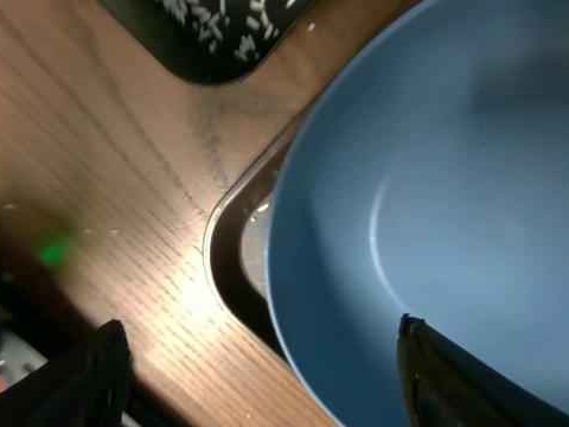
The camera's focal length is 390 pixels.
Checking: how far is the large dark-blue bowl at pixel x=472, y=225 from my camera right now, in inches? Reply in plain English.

The large dark-blue bowl at pixel x=472, y=225 appears at a camera distance of 7.2 in.

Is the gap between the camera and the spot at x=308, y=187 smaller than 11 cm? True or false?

False

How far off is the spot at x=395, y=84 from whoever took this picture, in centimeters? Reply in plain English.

The camera sees the spot at x=395, y=84 at a depth of 15.8 cm.

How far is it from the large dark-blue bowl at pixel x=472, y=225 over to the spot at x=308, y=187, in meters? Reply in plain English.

The vector from the large dark-blue bowl at pixel x=472, y=225 to the spot at x=308, y=187 has a length of 0.078 m.

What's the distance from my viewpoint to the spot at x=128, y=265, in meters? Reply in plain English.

In this image, the depth of the spot at x=128, y=265 is roughly 0.219 m.

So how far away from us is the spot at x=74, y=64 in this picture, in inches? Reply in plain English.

In this image, the depth of the spot at x=74, y=64 is roughly 7.4 in.

